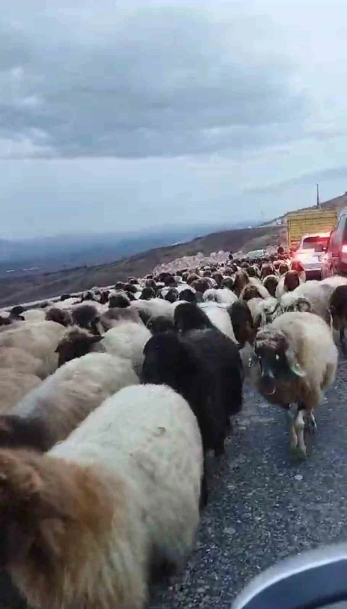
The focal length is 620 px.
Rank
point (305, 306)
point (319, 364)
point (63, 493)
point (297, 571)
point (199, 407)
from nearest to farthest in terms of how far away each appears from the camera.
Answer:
point (297, 571), point (63, 493), point (199, 407), point (319, 364), point (305, 306)

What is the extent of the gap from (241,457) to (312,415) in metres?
1.10

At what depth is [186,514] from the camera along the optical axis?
13.6ft

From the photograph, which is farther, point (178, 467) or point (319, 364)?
point (319, 364)

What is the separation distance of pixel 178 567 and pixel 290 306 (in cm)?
645

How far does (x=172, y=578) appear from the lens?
4.38m

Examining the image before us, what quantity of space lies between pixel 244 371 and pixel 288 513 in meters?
5.13

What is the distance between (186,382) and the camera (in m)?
5.99

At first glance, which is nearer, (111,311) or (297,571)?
(297,571)

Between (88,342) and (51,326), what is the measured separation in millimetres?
2352

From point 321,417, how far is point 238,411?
1244 mm

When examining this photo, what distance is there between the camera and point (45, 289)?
66125 mm

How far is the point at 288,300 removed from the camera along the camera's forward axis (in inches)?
409

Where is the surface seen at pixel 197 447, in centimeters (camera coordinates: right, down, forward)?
(19, 114, 492)

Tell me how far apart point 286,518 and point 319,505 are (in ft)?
1.15

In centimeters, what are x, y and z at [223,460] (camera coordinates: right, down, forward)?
(54, 170, 674)

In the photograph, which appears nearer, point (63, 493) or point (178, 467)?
point (63, 493)

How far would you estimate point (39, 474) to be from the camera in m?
2.80

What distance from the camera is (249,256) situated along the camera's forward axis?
45.5 metres

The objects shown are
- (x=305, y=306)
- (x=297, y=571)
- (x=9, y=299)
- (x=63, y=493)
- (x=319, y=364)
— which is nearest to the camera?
(x=297, y=571)

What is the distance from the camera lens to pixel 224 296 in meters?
13.5

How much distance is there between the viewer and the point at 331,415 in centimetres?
797

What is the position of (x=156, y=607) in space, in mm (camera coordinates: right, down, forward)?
(-117, 2032, 4160)
